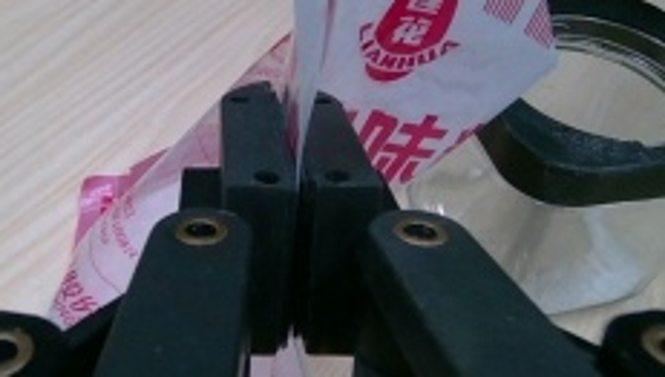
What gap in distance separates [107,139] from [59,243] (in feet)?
0.186

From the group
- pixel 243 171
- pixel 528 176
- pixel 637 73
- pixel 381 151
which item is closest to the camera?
pixel 243 171

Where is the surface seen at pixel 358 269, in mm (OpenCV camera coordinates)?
(3, 10, 83)

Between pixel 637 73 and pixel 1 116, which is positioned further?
pixel 1 116

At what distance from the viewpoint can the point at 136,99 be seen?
0.286 m

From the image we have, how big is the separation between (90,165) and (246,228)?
20.4cm

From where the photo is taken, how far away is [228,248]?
0.071 meters

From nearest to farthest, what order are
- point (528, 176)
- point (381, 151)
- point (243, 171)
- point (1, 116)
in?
point (243, 171) → point (381, 151) → point (528, 176) → point (1, 116)

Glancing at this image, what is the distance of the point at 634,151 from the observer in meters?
0.172

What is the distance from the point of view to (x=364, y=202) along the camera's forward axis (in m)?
0.083

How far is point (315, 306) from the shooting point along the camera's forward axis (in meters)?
0.086

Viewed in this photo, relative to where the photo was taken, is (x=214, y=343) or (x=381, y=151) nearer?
(x=214, y=343)

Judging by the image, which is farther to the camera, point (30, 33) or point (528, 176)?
point (30, 33)

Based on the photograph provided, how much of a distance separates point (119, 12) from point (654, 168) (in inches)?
10.59

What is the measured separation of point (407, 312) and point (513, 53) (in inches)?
3.17

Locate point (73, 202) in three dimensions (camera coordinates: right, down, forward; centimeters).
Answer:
(-10.5, 0.6, 24.3)

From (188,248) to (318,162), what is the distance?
0.080 feet

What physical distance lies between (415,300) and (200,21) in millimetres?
293

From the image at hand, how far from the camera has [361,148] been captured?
0.092m

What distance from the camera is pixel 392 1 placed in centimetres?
11.3

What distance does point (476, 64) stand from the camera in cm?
13.1

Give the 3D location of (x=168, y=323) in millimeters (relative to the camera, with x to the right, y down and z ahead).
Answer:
(-16, 13, 59)

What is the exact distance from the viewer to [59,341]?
58 mm
